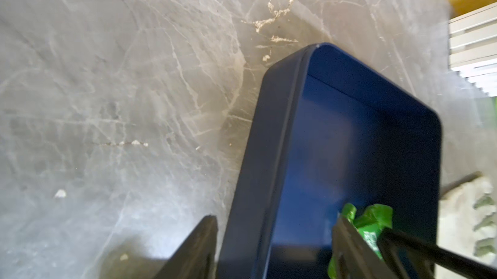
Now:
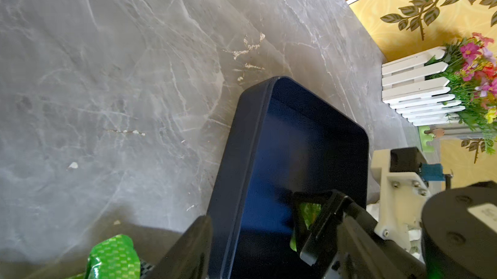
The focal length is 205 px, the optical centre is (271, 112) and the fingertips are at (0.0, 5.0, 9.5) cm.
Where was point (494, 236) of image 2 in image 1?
out of view
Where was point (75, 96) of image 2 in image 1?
[51, 103]
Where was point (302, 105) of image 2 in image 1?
[348, 83]
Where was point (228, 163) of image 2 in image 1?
[250, 167]
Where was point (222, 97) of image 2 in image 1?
[244, 84]
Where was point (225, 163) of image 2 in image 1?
[245, 168]
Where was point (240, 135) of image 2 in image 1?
[264, 130]
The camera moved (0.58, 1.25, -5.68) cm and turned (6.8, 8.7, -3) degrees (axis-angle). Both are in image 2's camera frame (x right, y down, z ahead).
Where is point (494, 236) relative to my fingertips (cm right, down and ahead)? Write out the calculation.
Match in image 1: out of view, so can't triangulate
Depth by eye ≈ 8.7 cm
Right of the camera ≈ 9.5 cm
Down from the camera ≈ 5.0 cm
Offset = (right, down, depth) - fingertips = (9.5, 5.0, 8.7) - (0.0, 5.0, 9.5) = (9.5, 0.0, -0.8) cm
Would closing now pinch that exact spot? no
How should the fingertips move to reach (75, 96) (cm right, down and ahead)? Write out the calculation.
Match in image 1: (51, 103)
Lens distortion: small
Without the rotation = (51, 103) rotated by (-6.8, -8.7, 3) degrees = (-29, 113)
Disparity in x = -29 - 75 = -104 px
Pixels from centre = -29 - 271 = -300 px
Depth = (focal length × move right - pixels from centre × move ahead) / disparity = (205 × 0.58 - (-300) × (-5.68)) / (-104) = (118.9 - 1704) / (-104) = -1585.1 / (-104) = 15.2 cm
Right of the camera = (x - centre x) × depth / focal length = (75 - 271) × 15.2 / 205 = -14.5 cm
Down from the camera = (y - centre y) × depth / focal length = (96 - 112) × 15.2 / 205 = -1.2 cm
Offset = (right, down, depth) - fingertips = (-14.5, -1.2, 15.2) - (0.0, 5.0, 9.5) = (-14.5, -6.2, 5.7) cm
Would closing now pinch that exact spot? no
